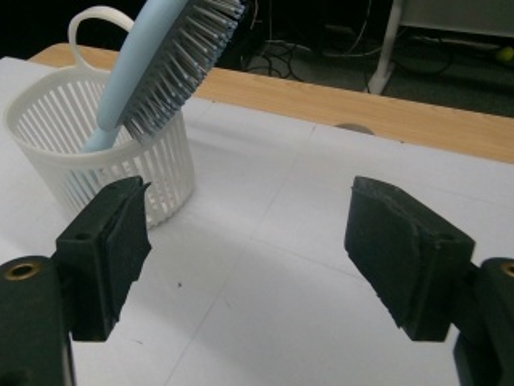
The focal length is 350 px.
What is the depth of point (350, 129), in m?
0.364
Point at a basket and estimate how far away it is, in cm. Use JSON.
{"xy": [50, 113], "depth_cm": 29.8}
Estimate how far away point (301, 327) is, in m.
0.217
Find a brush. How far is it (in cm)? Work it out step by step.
Pixel: (183, 28)
Opposite edges: (119, 55), (191, 91)
Apparent span = sqrt((191 - 119)**2 + (91 - 55)**2) = 80 px
True span ~ 4.0 cm
Distance from the camera = focal length * true span / apparent span = 350 * 4.0 / 80 = 17.5 cm
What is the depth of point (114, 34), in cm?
139.9
